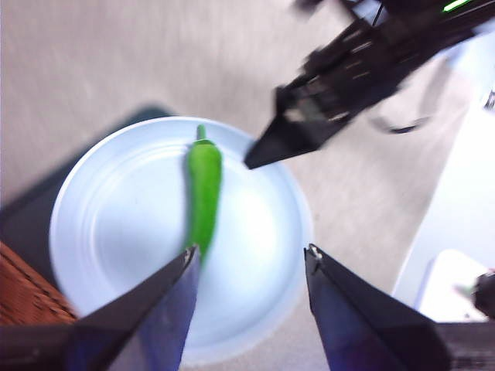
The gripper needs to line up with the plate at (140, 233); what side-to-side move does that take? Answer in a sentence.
To line the gripper up with the plate at (140, 233), it needs to move 9.7 centimetres to the left.

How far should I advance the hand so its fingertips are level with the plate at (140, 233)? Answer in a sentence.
For the fingertips to be even with the plate at (140, 233), the arm must advance 15.5 centimetres.

